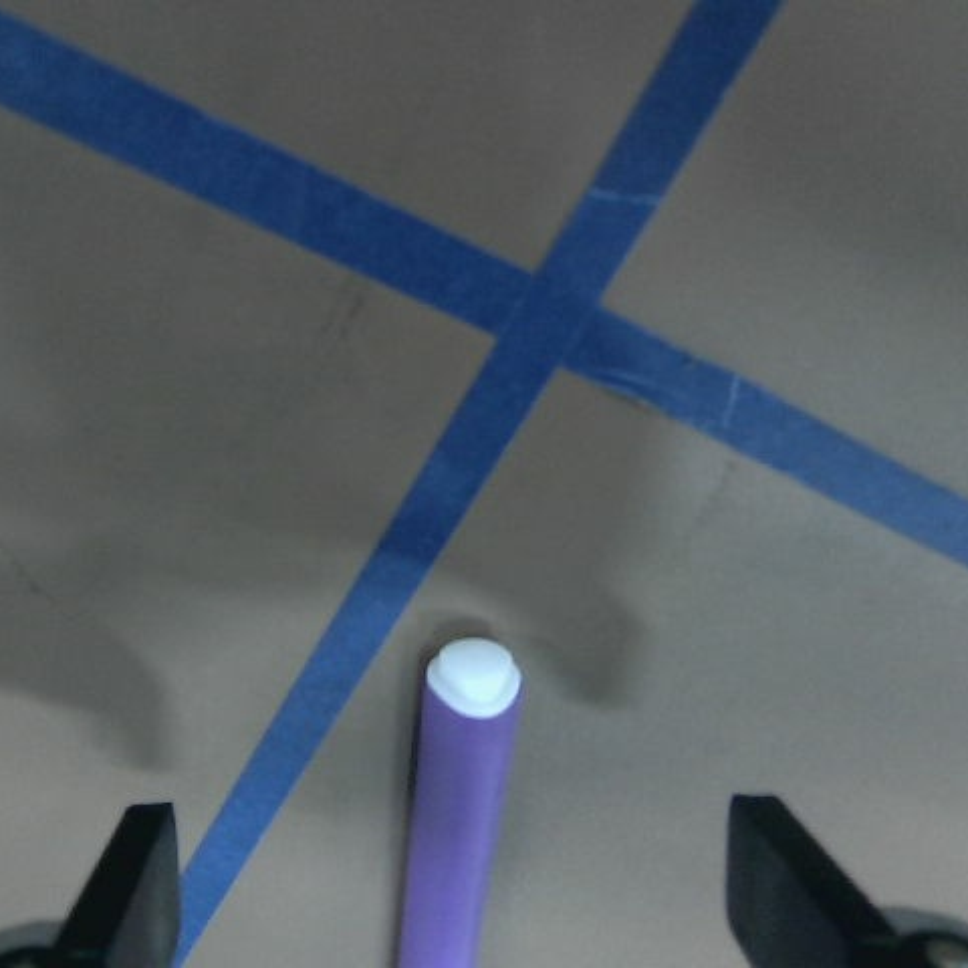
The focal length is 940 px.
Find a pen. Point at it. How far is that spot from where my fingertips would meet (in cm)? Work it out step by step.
Where the fingertips would meet: pixel (447, 823), depth ≈ 16.0 cm
Pen: pixel (454, 805), depth ≈ 16.1 cm
Ahead = object depth − fingertip depth = 16.1 − 16.0 = 0.1 cm
Right of the fingertips ≈ 0.1 cm
Down from the fingertips ≈ -0.3 cm
Distance = √(ahead² + right² + down²) = √(0.1² + 0.1² + (-0.3)²) = 0.3 cm
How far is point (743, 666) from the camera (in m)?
0.16
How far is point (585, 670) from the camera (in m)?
0.16
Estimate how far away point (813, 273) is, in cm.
13.1
